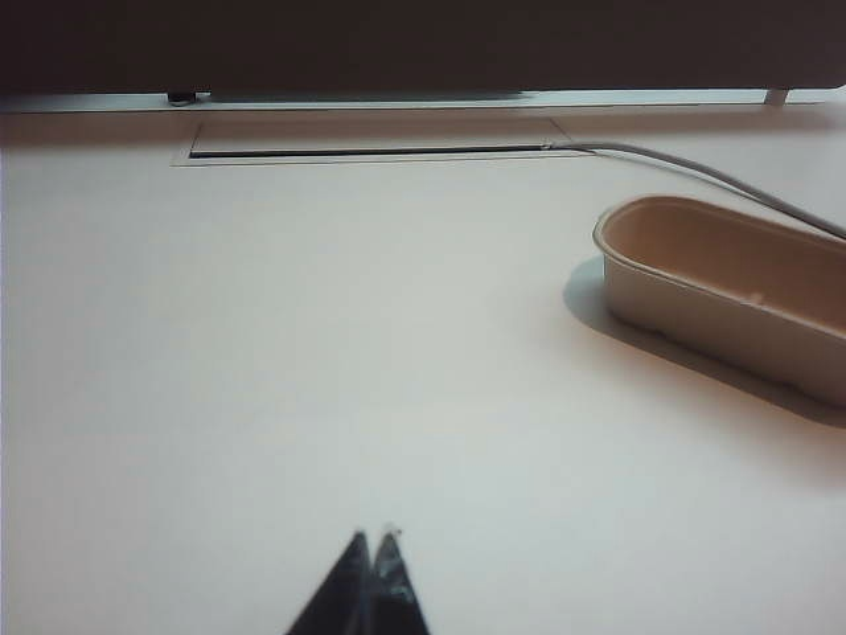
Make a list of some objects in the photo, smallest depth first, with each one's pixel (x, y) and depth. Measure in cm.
beige oval container: [768, 299]; 38.3 cm
gray cable: [763, 197]; 52.3 cm

